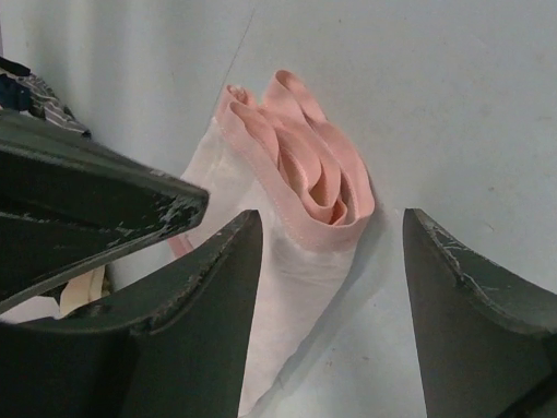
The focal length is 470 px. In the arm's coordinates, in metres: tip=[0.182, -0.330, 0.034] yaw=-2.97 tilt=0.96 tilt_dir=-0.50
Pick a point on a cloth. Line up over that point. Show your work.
Cloth: at (276, 164)
Spot straight below the gripper: (344, 214)
Error right in the image ≈ -0.022 m
Error up in the image ≈ 0.014 m
Image right, in the arm's axes = (cos(yaw), sin(yaw)) = (cos(-2.97), sin(-2.97)) = (-0.985, -0.171)
Image up, in the arm's axes = (-sin(yaw), cos(yaw)) = (0.171, -0.985)
Move = error right * image right + error up * image up = -0.022 * (-0.985, -0.171) + 0.014 * (0.171, -0.985) = (0.024, -0.010) m
Goal = tip + move = (0.182, -0.330) + (0.024, -0.010) = (0.206, -0.340) m
Distance to move = sqrt(0.024^2 + (-0.010)^2) = 0.026 m
Lined up to begin with (within 0.02 m)? 0.026 >= 0.02, so no
